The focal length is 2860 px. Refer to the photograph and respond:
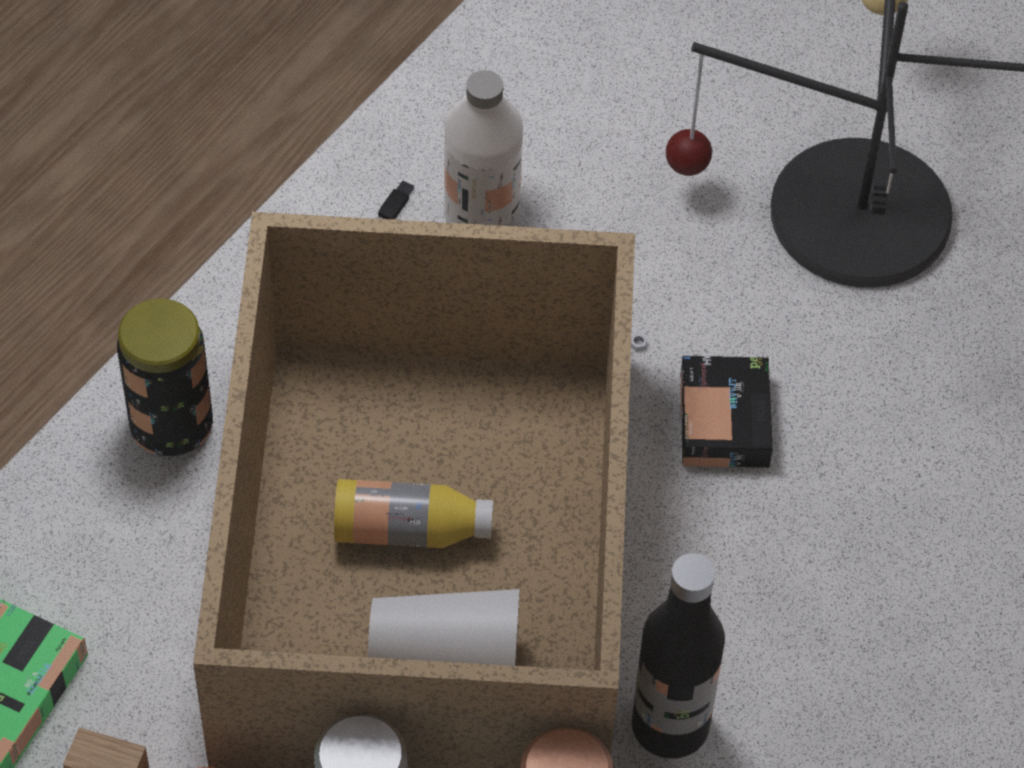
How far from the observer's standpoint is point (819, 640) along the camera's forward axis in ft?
7.32

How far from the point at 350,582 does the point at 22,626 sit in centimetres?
25.6

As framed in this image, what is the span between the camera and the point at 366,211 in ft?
8.05

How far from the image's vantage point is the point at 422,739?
209.6cm

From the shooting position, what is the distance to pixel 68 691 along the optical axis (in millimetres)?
2192

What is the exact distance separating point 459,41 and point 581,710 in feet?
2.48

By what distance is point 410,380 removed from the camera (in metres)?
2.35

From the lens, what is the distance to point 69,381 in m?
3.08

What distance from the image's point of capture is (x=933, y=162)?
98.37 inches

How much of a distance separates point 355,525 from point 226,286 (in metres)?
0.29

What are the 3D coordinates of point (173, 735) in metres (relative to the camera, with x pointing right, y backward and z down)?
(-0.257, -2.174, 0.267)

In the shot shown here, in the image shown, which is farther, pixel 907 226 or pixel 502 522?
pixel 907 226

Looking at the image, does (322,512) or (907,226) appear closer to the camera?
(322,512)

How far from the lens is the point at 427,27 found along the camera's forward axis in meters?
3.37

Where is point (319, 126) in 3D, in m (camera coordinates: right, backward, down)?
(-0.221, -3.284, -0.295)

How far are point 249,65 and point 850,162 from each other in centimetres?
105.7
